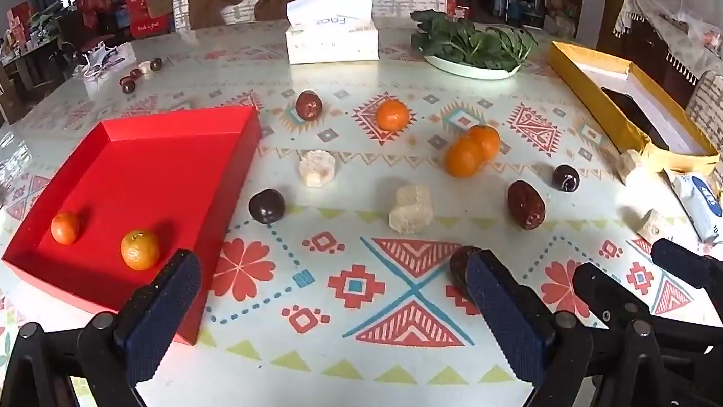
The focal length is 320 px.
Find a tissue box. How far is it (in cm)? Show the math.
Location: (331, 40)
Edge pixels: (286, 42), (378, 37)
Apparent size = sqrt((378 - 286)^2 + (42 - 37)^2) = 92 px
True size: about 13.8 cm
Distance = focal length * true size / apparent size = 320 * 13.8 / 92 = 48.0 cm
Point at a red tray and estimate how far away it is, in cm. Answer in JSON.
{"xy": [169, 173], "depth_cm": 29.4}
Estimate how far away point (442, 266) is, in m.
0.204
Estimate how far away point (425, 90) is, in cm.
39.4
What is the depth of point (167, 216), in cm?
25.0
